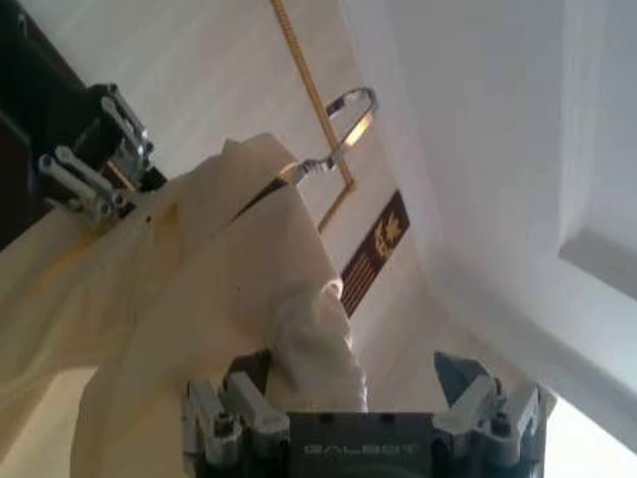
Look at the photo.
please estimate depth for point x=453, y=212
In feet, please. Just the number.
Answer:
9.9
Range to point x=435, y=319? In feet, please. Just the number.
Answer:
12.3
How far into the scene is point x=406, y=19, counting from the camera? In feet, please. Just the number.
Answer:
7.1
For my depth test, please say which of point x=614, y=319 and point x=596, y=186 is the farther object.
Answer:
point x=614, y=319
depth of point x=410, y=298
In feet, please. Just the number.
Answer:
11.8
